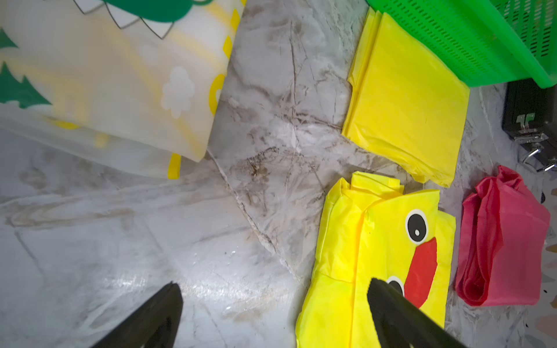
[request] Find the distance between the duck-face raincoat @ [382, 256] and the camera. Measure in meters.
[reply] The duck-face raincoat @ [382, 256] sits 0.248 m from the camera.
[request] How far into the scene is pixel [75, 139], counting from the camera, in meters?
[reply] Looking through the camera, pixel [75, 139] is about 0.151 m away.
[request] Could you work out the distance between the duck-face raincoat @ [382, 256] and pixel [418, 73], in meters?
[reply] As the crow flies, the duck-face raincoat @ [382, 256] to pixel [418, 73] is 0.249 m.
